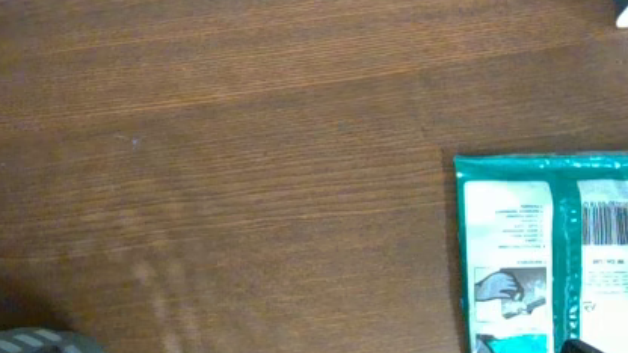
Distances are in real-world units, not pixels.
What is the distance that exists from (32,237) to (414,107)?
1.054ft

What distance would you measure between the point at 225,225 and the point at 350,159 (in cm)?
11.0

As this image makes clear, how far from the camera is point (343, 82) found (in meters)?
0.384

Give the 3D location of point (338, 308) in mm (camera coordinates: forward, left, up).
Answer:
(370, -19, -101)

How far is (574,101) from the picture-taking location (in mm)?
369

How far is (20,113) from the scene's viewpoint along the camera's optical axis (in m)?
0.402

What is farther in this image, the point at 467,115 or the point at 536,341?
the point at 467,115

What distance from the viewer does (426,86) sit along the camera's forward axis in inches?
14.92

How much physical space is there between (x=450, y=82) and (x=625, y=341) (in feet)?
0.743

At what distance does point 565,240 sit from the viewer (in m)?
0.344

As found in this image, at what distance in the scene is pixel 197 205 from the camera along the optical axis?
0.385m

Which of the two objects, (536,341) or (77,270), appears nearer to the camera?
(536,341)

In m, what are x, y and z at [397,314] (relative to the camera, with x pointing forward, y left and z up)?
(0.366, -0.063, -0.105)

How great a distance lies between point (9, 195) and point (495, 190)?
382mm

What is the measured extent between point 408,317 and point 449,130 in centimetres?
14.5

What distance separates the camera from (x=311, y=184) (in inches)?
14.93

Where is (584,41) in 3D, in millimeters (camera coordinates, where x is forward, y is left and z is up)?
(373, -205, 102)

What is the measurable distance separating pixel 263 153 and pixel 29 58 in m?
0.211

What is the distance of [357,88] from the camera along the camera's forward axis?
38.3 centimetres

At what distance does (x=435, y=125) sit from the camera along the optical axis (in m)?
0.376
